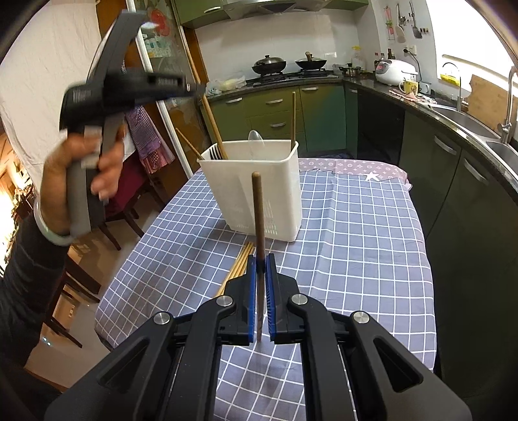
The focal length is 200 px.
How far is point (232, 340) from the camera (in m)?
0.066
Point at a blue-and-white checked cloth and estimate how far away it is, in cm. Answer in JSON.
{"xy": [356, 255], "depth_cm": 28.3}
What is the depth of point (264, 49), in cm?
152.5
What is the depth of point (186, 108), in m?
1.350
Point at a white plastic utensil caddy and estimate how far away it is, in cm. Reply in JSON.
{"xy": [229, 177], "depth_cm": 27.6}
